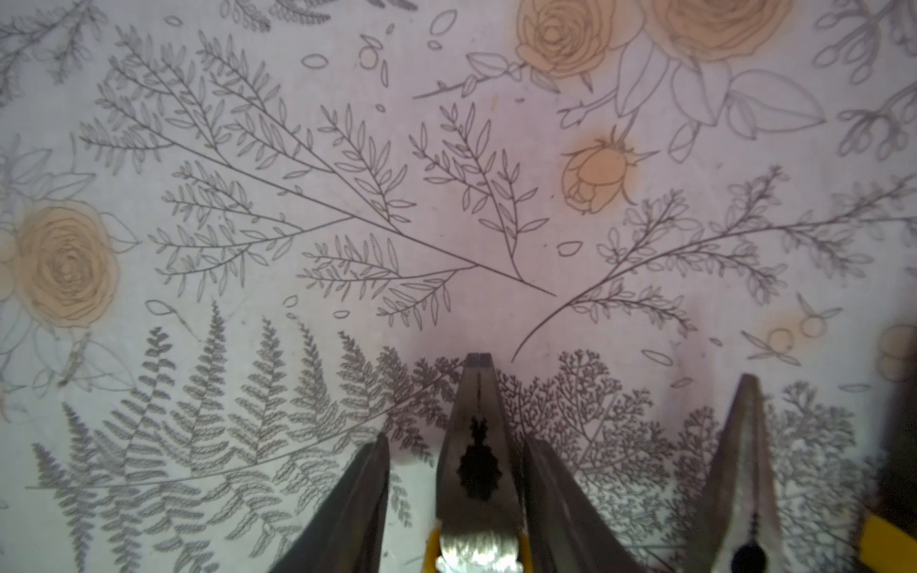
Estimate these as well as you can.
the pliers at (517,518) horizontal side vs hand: right
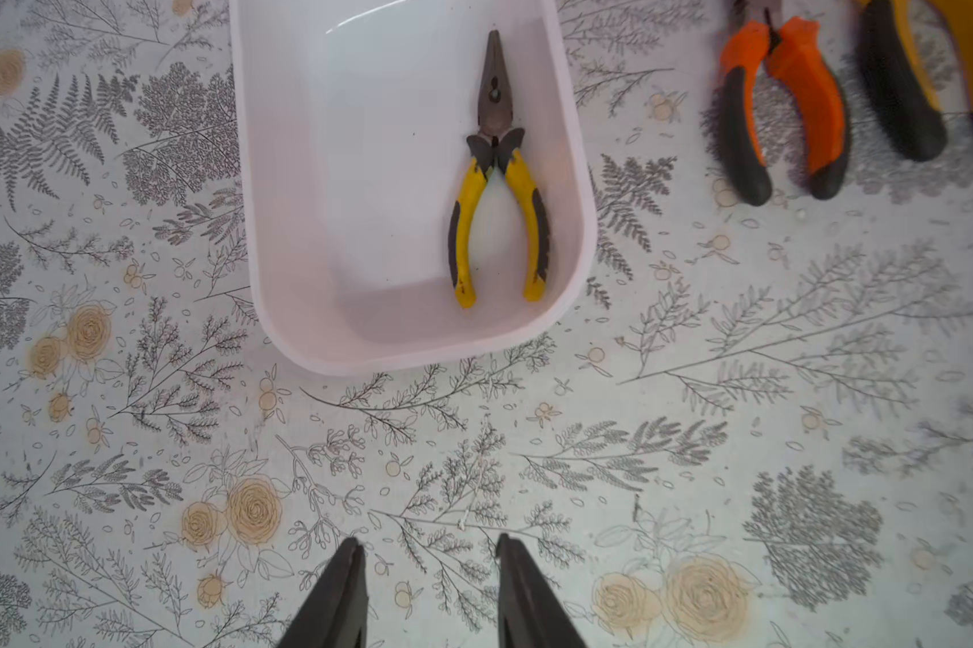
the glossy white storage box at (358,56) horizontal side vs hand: left
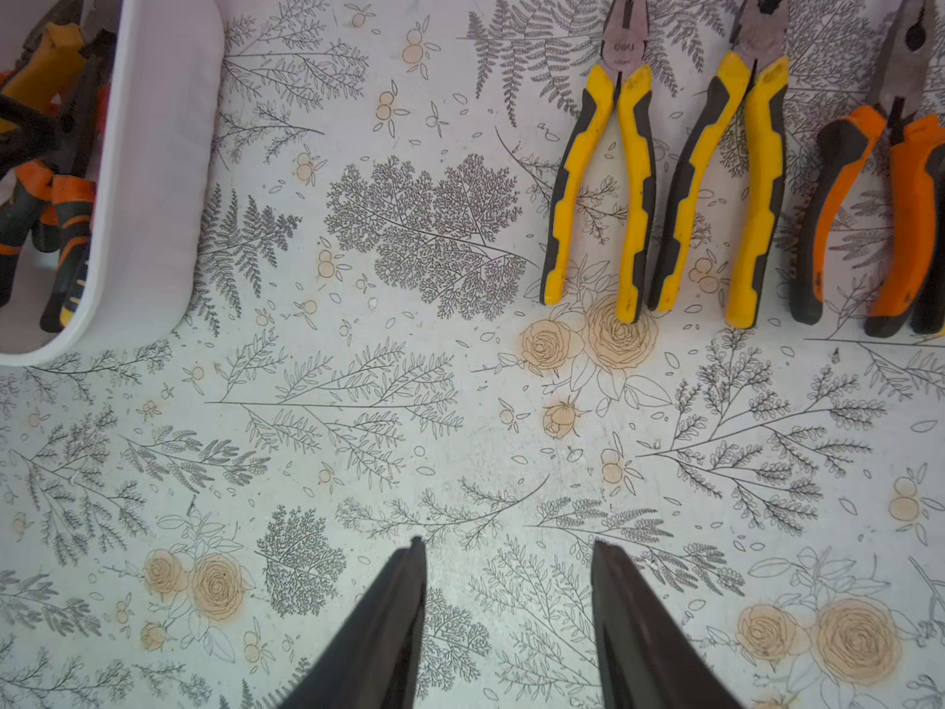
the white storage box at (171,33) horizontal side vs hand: left
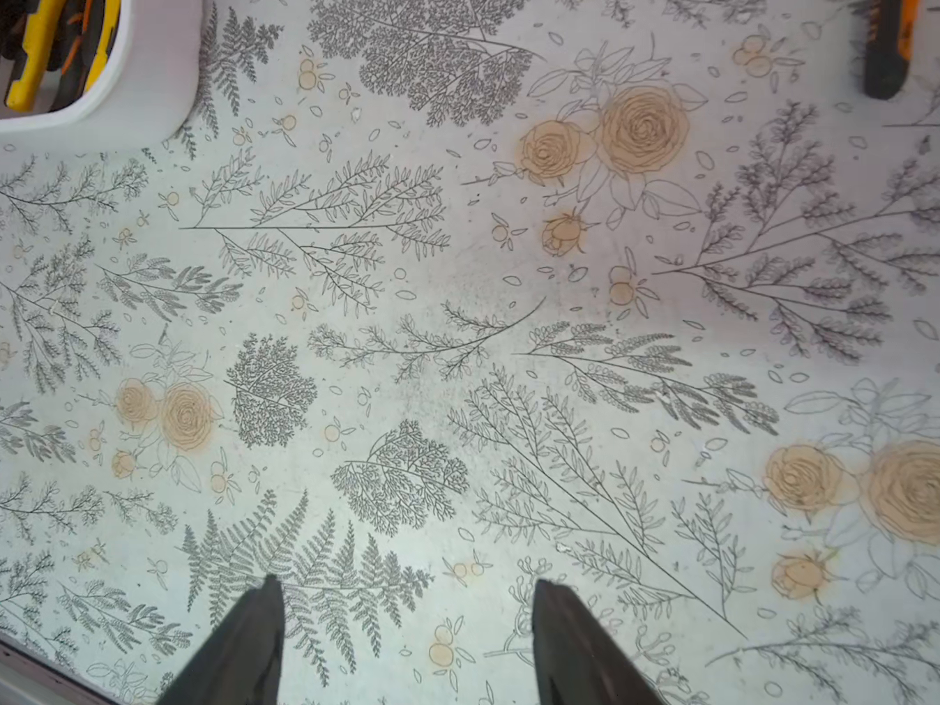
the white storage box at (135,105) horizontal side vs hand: left
